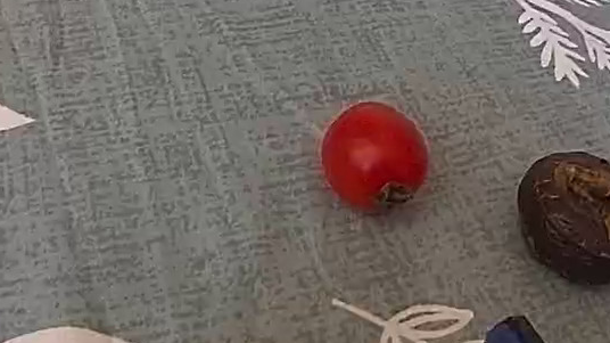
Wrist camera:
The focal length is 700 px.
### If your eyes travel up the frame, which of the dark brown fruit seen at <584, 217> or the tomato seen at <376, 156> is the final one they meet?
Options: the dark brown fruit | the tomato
the tomato

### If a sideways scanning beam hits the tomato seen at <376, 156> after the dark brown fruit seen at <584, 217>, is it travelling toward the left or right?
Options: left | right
left

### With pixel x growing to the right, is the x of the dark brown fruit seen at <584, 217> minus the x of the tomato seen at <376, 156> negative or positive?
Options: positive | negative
positive

